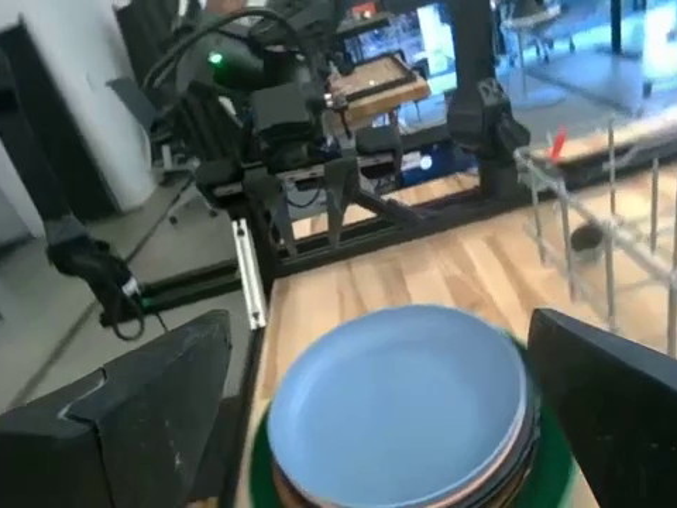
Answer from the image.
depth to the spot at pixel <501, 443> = 283 millimeters
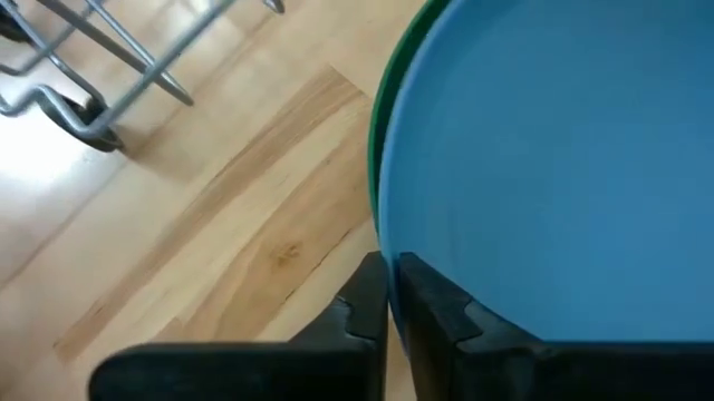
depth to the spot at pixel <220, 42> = 237 millimeters
